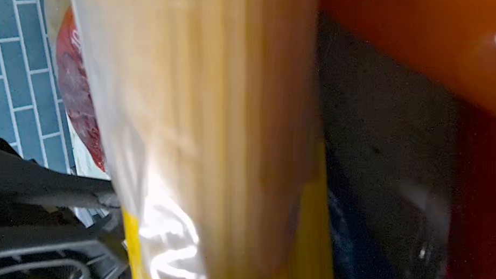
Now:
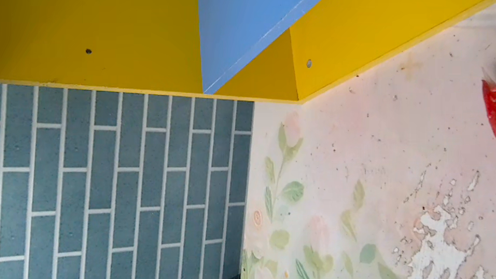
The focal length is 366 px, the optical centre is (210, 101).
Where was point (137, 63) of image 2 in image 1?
out of view
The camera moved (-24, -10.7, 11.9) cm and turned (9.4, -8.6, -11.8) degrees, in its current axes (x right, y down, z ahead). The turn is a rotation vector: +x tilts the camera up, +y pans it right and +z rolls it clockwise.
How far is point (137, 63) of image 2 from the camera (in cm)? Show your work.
Same point in image 1: out of view, so can't triangulate
Estimated depth ≈ 40.3 cm
